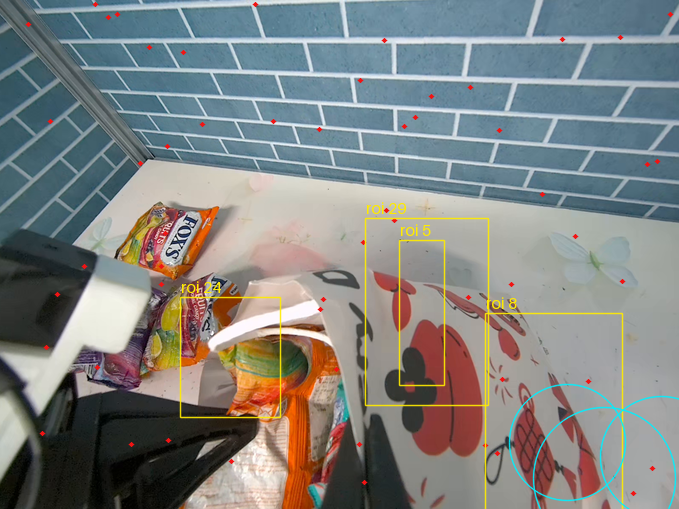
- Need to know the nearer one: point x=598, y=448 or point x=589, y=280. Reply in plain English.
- That would be point x=598, y=448.
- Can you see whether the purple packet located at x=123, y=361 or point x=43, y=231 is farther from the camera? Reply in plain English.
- Point x=43, y=231 is farther.
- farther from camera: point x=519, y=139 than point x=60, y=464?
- yes
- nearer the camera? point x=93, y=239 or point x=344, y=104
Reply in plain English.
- Going with point x=344, y=104.
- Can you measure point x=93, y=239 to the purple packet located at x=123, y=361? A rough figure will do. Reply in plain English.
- I get 32 cm.
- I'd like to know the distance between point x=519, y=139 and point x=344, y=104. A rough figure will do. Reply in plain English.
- Around 27 cm.
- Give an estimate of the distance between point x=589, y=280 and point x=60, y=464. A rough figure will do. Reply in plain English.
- 52 cm
